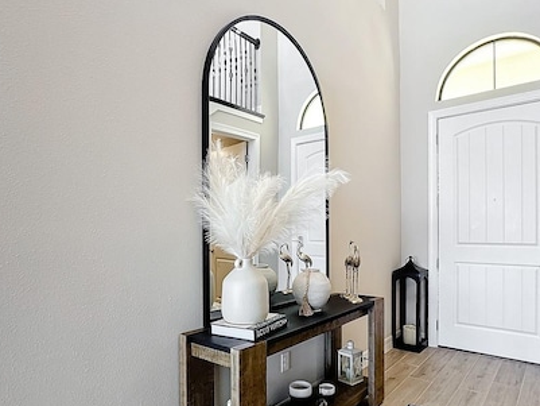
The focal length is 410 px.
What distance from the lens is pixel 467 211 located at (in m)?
3.47

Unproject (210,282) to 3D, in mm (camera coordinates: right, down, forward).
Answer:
(-267, 363, 1836)

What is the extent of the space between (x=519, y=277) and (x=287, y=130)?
229 cm

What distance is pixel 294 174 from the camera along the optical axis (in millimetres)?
2428

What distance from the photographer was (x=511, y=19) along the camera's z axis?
340 centimetres

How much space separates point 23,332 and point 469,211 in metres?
3.32

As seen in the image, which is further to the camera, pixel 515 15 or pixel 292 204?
pixel 515 15

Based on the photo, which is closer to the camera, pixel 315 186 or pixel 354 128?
pixel 315 186

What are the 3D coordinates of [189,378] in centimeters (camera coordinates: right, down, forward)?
(-34, 73, 167)

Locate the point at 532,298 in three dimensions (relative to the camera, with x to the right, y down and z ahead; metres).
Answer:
(2.07, 0.76, 3.14)

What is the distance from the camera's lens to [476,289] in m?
3.40

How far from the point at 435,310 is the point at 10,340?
3335 millimetres

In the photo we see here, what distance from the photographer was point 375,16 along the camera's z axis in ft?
11.7

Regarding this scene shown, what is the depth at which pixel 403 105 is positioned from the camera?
3905 mm

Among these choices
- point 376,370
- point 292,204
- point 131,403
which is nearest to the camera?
point 131,403

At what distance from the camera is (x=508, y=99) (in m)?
3.32

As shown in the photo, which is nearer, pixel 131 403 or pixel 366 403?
pixel 131 403

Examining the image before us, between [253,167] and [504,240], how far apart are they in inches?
92.6

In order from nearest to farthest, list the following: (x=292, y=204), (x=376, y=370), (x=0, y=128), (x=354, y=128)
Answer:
(x=0, y=128) < (x=292, y=204) < (x=376, y=370) < (x=354, y=128)

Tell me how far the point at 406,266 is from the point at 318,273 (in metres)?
1.61

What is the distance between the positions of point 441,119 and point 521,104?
2.03 feet

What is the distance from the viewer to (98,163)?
1489 mm

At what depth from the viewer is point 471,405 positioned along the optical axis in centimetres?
243
